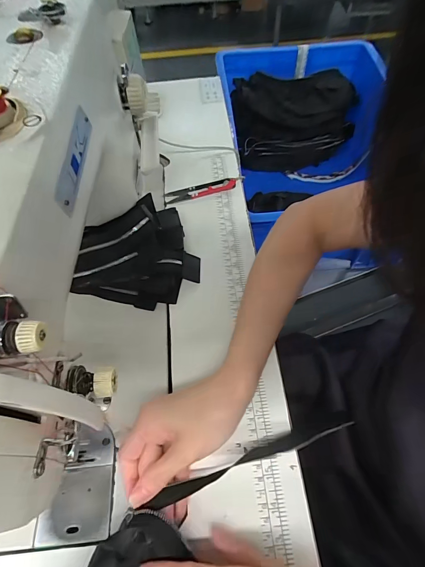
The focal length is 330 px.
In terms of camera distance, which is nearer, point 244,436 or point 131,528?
point 131,528

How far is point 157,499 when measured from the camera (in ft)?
0.877

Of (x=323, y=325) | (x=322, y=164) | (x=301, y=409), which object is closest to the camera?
(x=301, y=409)

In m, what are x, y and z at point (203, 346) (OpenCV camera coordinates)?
(-0.010, 0.069, 0.358)

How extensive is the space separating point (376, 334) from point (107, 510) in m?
0.416

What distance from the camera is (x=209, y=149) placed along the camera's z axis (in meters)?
0.515

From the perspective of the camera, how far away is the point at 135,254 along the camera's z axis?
1.268 feet

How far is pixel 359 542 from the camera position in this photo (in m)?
0.390

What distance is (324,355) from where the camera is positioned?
51.3cm

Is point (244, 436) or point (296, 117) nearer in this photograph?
point (244, 436)

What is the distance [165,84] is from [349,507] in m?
0.732

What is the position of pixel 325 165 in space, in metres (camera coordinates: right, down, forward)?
(0.294, -0.307, 0.852)

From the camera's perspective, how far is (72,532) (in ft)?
0.927

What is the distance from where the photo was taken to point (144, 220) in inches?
15.31

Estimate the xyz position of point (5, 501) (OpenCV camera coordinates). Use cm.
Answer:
(-9.3, 9.8, 15.1)

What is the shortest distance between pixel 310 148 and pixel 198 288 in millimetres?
596

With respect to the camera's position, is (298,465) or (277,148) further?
(277,148)

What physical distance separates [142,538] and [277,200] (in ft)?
1.821

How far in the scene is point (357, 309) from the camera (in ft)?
3.512

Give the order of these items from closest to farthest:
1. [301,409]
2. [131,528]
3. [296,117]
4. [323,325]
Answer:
[131,528]
[301,409]
[296,117]
[323,325]

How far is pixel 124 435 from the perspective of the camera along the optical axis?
31.9 centimetres

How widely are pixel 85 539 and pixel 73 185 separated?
0.289m

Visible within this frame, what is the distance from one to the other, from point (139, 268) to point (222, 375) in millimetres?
171
